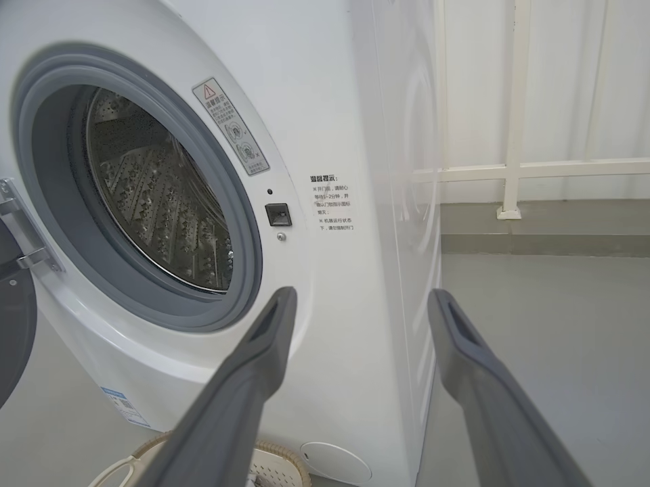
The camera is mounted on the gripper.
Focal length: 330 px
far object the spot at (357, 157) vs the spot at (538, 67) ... the spot at (538, 67)
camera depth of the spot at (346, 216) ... 25.9 cm
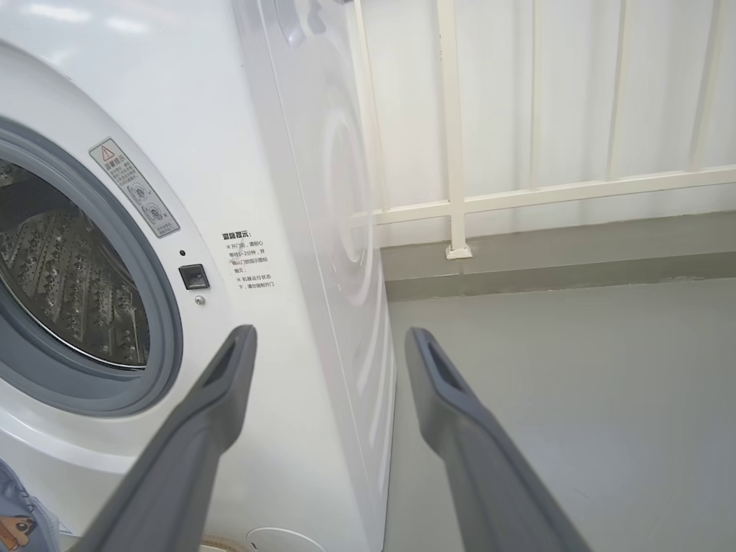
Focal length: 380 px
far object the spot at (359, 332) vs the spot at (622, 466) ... the spot at (622, 466)
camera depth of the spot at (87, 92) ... 22.1 cm
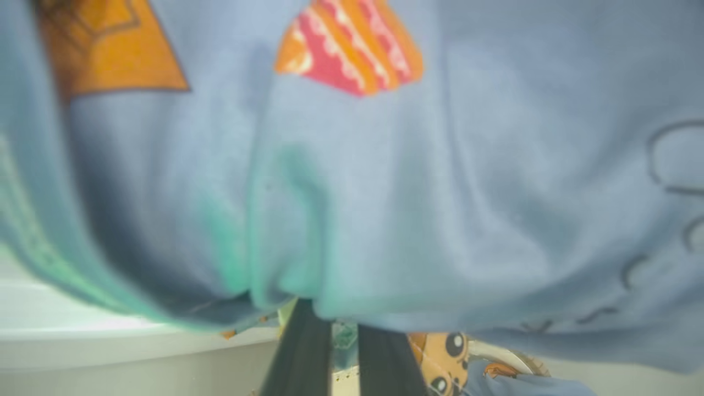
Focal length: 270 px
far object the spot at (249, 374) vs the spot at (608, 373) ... the spot at (608, 373)
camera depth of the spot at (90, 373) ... 27.9 cm
